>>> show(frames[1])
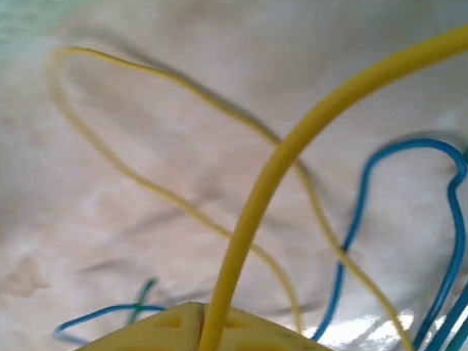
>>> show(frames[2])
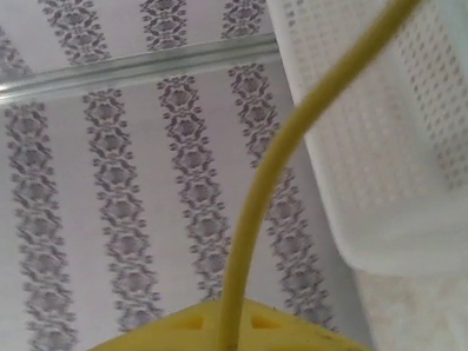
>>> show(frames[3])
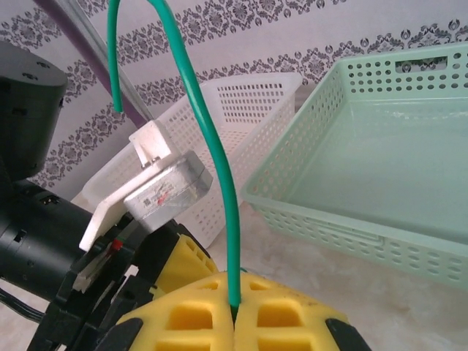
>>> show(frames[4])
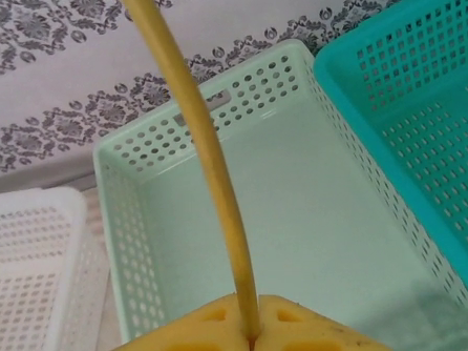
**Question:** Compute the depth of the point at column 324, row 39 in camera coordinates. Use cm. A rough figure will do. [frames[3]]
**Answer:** 50 centimeters

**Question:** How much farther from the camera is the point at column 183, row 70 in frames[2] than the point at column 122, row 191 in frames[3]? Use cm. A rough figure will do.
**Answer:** 69 centimeters

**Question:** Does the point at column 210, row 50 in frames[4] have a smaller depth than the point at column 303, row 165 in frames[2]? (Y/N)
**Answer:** Y

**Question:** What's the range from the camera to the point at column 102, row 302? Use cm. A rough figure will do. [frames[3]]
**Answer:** 15 centimeters

